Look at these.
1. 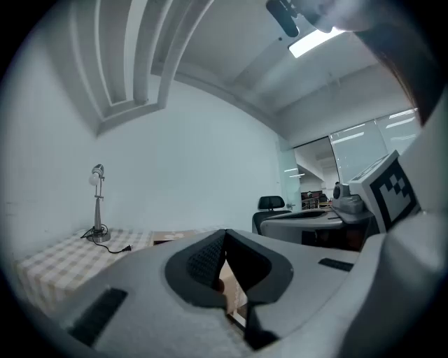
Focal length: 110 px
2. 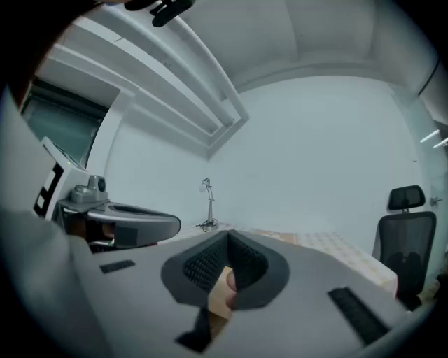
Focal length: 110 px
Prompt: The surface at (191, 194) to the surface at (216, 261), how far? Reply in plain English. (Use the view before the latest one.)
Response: The segment joining the surface at (191, 194) and the surface at (216, 261) has a length of 0.86 meters.

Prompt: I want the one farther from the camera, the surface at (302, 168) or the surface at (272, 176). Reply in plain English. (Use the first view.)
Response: Of the surface at (302, 168) and the surface at (272, 176), the one with the larger depth is the surface at (302, 168).

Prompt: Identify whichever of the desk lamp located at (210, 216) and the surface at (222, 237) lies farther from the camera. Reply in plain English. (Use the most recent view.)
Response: Between the desk lamp located at (210, 216) and the surface at (222, 237), the more distant from the lens is the desk lamp located at (210, 216).

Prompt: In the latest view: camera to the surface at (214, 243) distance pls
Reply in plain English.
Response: From where the picture was taken, the surface at (214, 243) is about 0.08 meters away.

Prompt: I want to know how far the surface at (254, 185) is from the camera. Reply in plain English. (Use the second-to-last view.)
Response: The estimated depth of the surface at (254, 185) from the camera is 1.36 meters.

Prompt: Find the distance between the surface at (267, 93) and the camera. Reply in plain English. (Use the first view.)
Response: The camera depth at the surface at (267, 93) is 2.03 meters.

